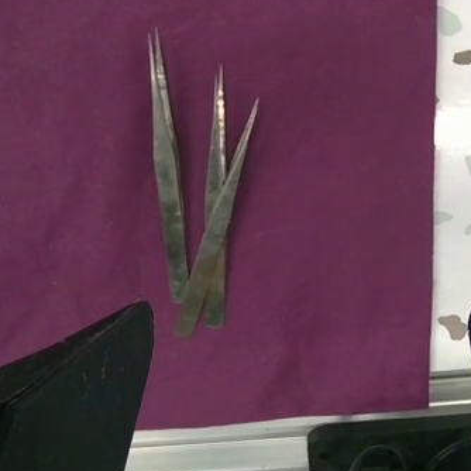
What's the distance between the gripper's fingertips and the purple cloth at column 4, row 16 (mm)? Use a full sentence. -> The gap between the jaw tips and the purple cloth at column 4, row 16 is about 186 mm.
